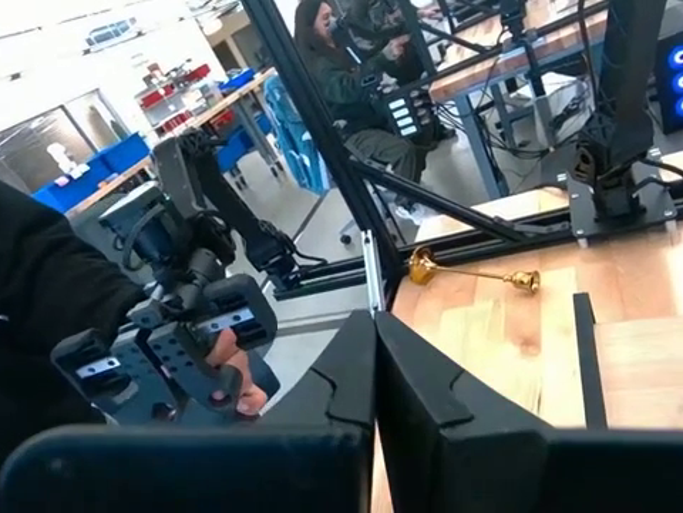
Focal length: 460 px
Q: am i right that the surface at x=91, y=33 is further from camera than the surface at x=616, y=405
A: Yes
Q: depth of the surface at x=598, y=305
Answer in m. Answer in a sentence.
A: Its depth is about 0.57 meters.
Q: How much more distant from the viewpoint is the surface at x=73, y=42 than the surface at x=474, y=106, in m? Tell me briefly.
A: Roughly 2.40 meters farther from the camera.
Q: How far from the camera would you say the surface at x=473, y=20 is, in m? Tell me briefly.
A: 2.35 meters.
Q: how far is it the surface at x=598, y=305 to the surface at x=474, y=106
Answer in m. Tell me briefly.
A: 1.48 meters or so.
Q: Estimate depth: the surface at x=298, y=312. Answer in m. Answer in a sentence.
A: It's roughly 2.68 meters from the lens.
